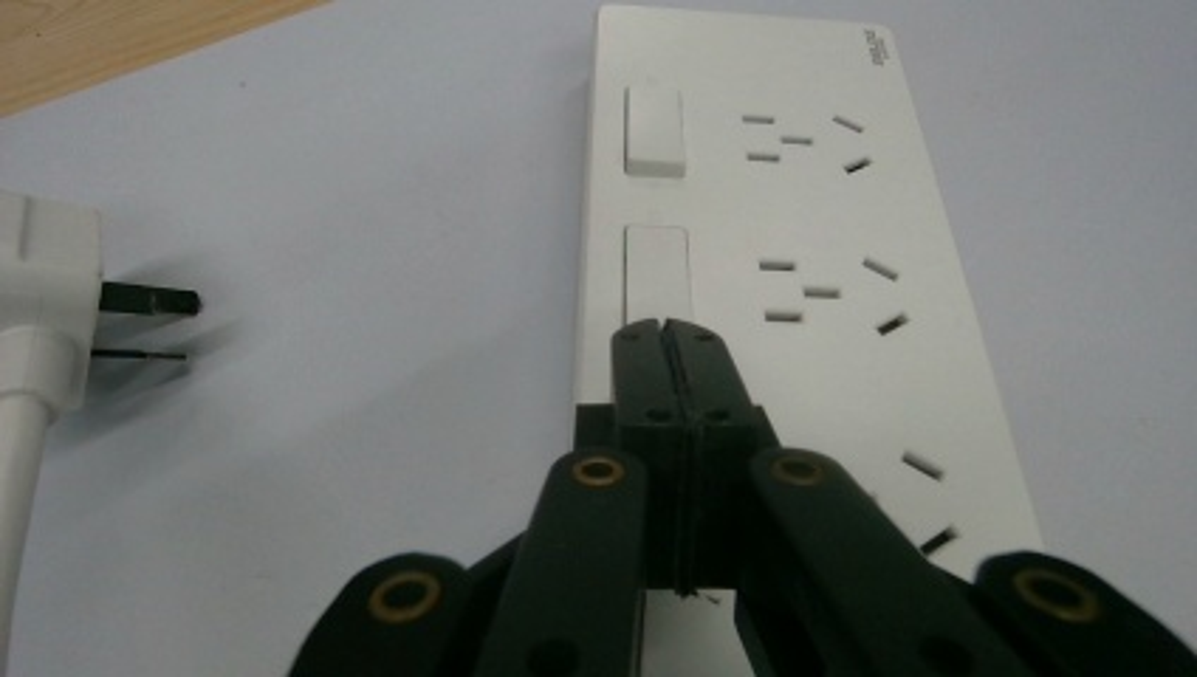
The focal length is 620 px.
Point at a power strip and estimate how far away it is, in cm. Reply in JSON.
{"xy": [772, 232], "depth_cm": 13.7}
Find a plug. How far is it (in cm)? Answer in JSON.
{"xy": [55, 291], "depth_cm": 10.9}
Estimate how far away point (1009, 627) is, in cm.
5.5
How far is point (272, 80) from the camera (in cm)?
18.4
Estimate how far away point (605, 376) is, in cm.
9.8
